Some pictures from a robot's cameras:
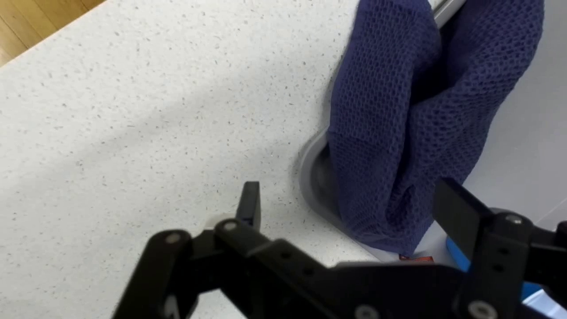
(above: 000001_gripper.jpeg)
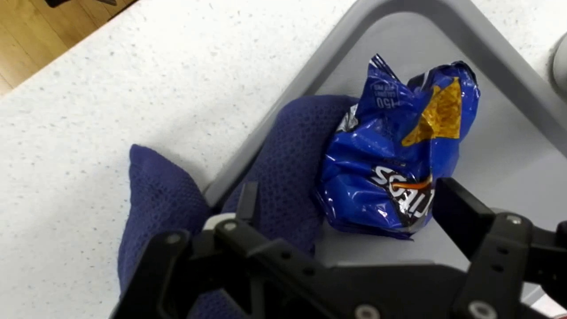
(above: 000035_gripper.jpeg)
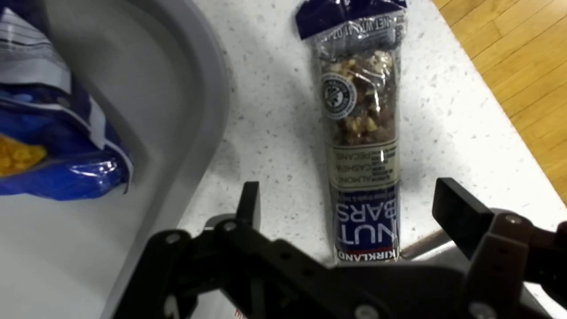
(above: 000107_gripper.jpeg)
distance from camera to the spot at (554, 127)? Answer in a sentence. The spot at (554, 127) has a depth from the camera of 98.8 cm.
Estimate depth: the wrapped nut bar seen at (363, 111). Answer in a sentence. The distance between the lens and the wrapped nut bar seen at (363, 111) is 14.1 cm.
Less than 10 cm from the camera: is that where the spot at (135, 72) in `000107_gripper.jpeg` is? No
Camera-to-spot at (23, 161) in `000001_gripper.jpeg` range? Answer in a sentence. The distance from the camera to the spot at (23, 161) in `000001_gripper.jpeg` is 29.4 cm.
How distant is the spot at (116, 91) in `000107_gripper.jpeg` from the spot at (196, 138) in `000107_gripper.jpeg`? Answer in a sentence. Between the spot at (196, 138) in `000107_gripper.jpeg` and the spot at (116, 91) in `000107_gripper.jpeg`, the distance is 4.9 cm.
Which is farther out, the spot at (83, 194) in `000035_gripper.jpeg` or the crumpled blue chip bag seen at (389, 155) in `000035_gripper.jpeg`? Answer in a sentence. Of the pair the spot at (83, 194) in `000035_gripper.jpeg` and the crumpled blue chip bag seen at (389, 155) in `000035_gripper.jpeg`, the one farther out is the spot at (83, 194) in `000035_gripper.jpeg`.
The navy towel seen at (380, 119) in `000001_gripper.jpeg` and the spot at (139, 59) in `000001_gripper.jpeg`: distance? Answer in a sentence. From the navy towel seen at (380, 119) in `000001_gripper.jpeg` to the spot at (139, 59) in `000001_gripper.jpeg` it is 20.3 cm.
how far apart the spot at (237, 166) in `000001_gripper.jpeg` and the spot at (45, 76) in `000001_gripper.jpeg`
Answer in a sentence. The 3D distance between the spot at (237, 166) in `000001_gripper.jpeg` and the spot at (45, 76) in `000001_gripper.jpeg` comes to 17.8 cm.
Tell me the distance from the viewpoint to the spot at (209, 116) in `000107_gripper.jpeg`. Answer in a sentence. The picture puts the spot at (209, 116) in `000107_gripper.jpeg` at a depth of 14.7 cm.
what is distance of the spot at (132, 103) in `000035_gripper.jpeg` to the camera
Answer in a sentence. From where the picture was taken, the spot at (132, 103) in `000035_gripper.jpeg` is about 24.1 cm away.
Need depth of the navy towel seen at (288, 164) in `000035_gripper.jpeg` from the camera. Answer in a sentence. The estimated depth of the navy towel seen at (288, 164) in `000035_gripper.jpeg` from the camera is 20.6 cm.
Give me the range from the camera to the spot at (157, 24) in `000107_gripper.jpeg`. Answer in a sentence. The camera sees the spot at (157, 24) in `000107_gripper.jpeg` at a depth of 14.7 cm.
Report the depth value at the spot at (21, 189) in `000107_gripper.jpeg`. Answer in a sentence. Judging by eye, the spot at (21, 189) in `000107_gripper.jpeg` is 14.4 cm from the camera.
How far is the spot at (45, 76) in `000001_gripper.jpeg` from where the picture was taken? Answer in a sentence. Measured from the camera, the spot at (45, 76) in `000001_gripper.jpeg` is 26.8 cm away.
